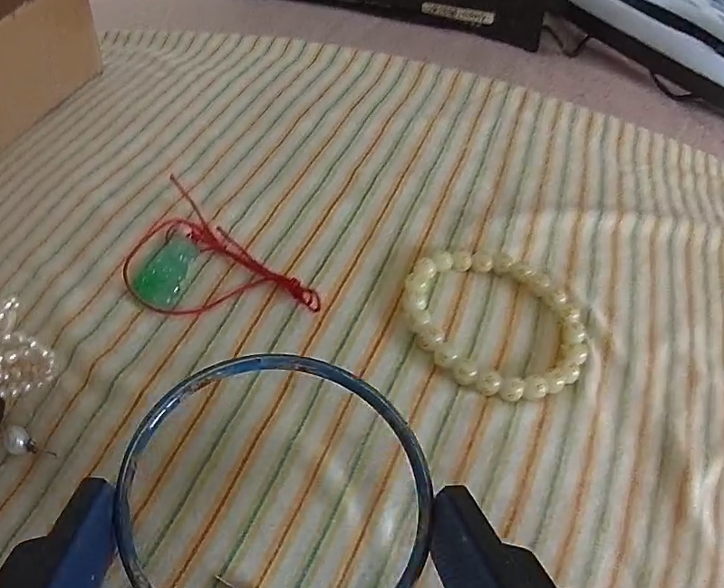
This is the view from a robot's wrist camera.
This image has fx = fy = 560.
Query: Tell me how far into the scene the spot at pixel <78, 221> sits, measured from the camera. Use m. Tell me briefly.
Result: Relative to the camera, the spot at pixel <78, 221> sits at a depth of 0.197 metres.
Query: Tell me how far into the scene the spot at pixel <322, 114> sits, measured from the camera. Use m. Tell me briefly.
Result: Relative to the camera, the spot at pixel <322, 114> sits at a depth of 0.252 metres.
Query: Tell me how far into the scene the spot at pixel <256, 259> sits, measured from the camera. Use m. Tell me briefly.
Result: Relative to the camera, the spot at pixel <256, 259> sits at a depth of 0.191 metres.
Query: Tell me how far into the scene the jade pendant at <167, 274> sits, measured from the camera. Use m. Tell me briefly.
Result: Relative to the camera, the jade pendant at <167, 274> sits at a depth of 0.183 metres.
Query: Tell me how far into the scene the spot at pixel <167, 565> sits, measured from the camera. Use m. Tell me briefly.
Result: Relative to the camera, the spot at pixel <167, 565> sits at a depth of 0.124 metres.
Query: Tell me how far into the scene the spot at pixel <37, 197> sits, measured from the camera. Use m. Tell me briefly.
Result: Relative to the camera, the spot at pixel <37, 197> sits at a depth of 0.205 metres.
